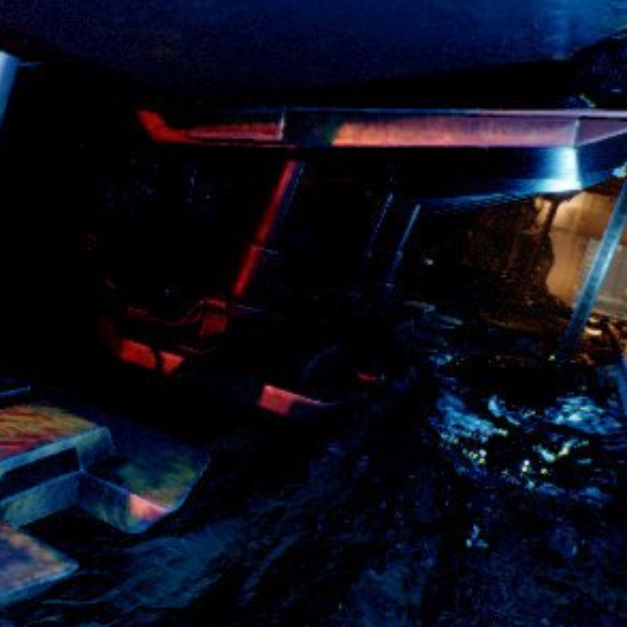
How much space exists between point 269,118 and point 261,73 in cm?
157

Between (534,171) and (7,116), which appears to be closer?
(534,171)

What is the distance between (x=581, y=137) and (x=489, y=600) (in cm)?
231

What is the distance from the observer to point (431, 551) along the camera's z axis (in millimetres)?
3183

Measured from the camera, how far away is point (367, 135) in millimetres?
4027

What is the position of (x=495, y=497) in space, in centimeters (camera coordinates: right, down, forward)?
(98, 100, 407)

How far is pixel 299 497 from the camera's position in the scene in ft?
10.8

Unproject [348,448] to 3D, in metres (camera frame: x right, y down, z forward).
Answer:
(0.18, 0.79, 4.21)

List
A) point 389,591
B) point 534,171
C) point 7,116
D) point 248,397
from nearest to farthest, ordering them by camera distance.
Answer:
point 389,591 → point 248,397 → point 534,171 → point 7,116

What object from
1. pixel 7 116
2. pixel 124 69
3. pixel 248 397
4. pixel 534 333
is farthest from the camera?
pixel 534 333

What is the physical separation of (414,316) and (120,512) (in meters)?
7.07

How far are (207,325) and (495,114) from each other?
2459mm

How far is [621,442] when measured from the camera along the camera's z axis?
6165 millimetres

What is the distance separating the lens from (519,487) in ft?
13.5

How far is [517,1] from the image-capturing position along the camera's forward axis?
1901 mm

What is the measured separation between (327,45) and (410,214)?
7.46 meters

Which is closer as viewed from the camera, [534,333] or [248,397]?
[248,397]

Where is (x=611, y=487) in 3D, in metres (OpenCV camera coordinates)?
(1.90, 1.11, 4.90)

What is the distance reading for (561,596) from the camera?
10.3ft

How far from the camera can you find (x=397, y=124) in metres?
3.97

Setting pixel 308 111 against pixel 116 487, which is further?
pixel 308 111

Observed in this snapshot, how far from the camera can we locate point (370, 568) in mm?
2828

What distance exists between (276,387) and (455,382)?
3.16 metres
